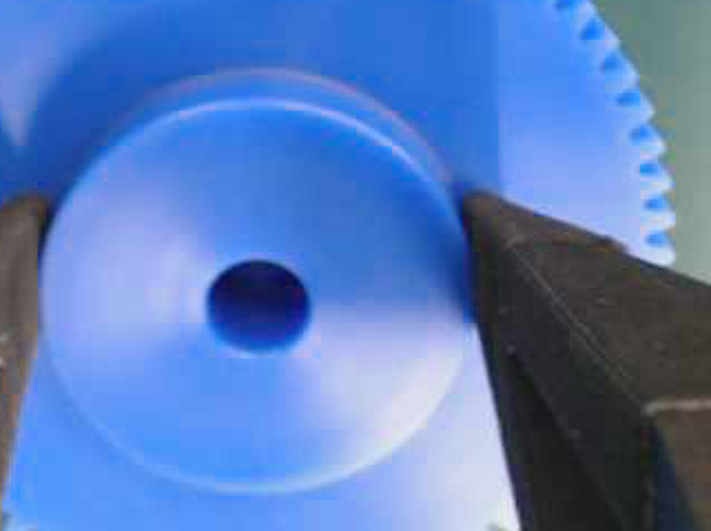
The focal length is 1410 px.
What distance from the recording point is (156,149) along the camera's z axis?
0.475 feet

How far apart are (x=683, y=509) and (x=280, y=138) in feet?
0.24

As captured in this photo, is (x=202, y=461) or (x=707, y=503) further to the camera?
(x=202, y=461)

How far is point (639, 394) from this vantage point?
0.09 m

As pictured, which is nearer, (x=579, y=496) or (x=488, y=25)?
(x=579, y=496)

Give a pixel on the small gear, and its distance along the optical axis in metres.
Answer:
(258, 450), 0.160 metres

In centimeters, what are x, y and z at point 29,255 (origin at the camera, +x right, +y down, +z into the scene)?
(-3.4, -0.1, 14.4)

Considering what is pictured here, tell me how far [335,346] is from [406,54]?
0.03m

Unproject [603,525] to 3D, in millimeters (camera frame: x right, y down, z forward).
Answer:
(20, 21, 114)

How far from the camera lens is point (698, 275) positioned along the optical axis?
27.8 centimetres

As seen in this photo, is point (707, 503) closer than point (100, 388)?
Yes

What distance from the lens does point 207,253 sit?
5.92 inches

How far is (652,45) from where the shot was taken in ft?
0.85

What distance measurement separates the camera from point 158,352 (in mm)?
155

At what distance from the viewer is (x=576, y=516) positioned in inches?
4.71

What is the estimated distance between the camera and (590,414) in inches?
4.05

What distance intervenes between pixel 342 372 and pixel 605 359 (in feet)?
0.20
